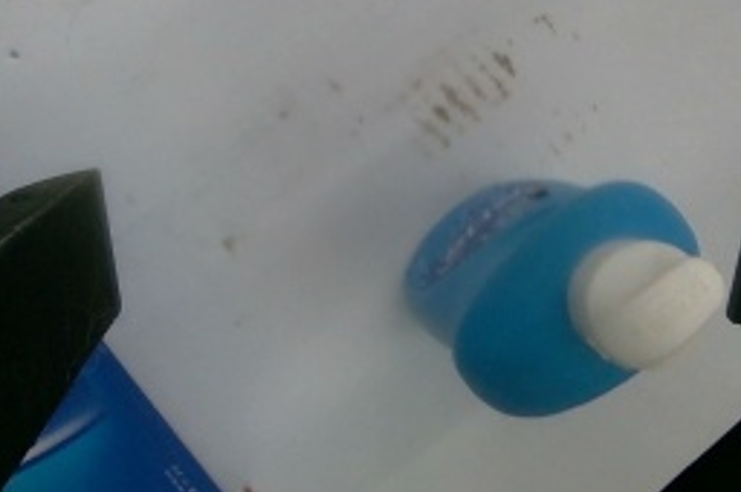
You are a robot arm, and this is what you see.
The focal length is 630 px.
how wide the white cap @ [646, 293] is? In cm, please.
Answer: 3.2 centimeters.
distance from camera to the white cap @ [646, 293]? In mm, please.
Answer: 152 millimeters.
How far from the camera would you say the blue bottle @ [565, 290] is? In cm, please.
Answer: 17.2 centimeters.
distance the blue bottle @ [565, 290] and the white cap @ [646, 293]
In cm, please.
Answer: 2.4 centimeters.
